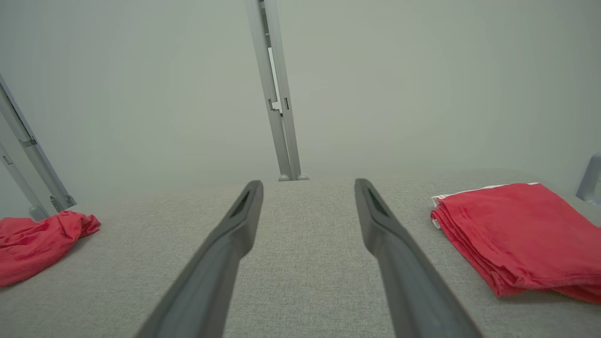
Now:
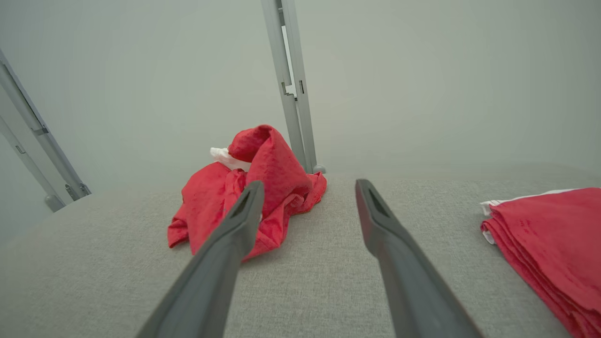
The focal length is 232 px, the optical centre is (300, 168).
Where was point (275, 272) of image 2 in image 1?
[263, 256]
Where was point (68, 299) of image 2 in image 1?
[74, 288]
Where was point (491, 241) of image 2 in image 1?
[438, 226]
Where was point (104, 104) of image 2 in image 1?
[96, 117]
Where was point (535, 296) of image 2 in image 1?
[469, 265]
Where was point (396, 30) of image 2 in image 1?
[368, 55]
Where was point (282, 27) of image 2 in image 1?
[269, 48]
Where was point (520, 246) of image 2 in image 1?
[458, 227]
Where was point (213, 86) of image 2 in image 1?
[205, 101]
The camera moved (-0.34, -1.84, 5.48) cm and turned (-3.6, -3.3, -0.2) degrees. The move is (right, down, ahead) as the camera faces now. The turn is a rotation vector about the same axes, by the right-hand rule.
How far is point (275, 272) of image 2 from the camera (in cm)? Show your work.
In image 1: (263, 256)
Lens distortion: small
Corrected for the turn = (263, 256) rotated by (3.6, 3.3, 0.2) degrees = (277, 239)
Parallax in y = 239 - 272 = -33 px
Pixels from centre = 239 - 168 = 71 px
Depth = (focal length · move down - pixels from centre · move ahead) / parallax = (232 · (-1.84) - 71 · 5.48) / (-33) = (-426.88 - 389.08) / (-33) = -815.96 / (-33) = 24.7 cm
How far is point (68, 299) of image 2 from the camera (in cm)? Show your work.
In image 1: (74, 288)
Lens distortion: too large to triangulate
Estimated depth ≈ 25.7 cm
